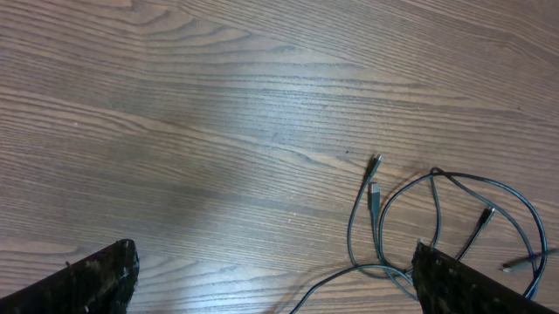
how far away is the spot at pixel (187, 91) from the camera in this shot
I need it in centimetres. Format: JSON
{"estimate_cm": 32.8}
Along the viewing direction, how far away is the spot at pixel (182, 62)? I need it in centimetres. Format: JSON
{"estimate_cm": 32.4}
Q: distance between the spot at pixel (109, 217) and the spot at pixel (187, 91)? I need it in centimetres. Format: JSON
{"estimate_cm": 17.3}
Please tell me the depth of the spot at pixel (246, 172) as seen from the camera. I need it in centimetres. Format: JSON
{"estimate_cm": 35.2}
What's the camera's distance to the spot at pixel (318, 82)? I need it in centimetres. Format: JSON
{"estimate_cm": 35.6}
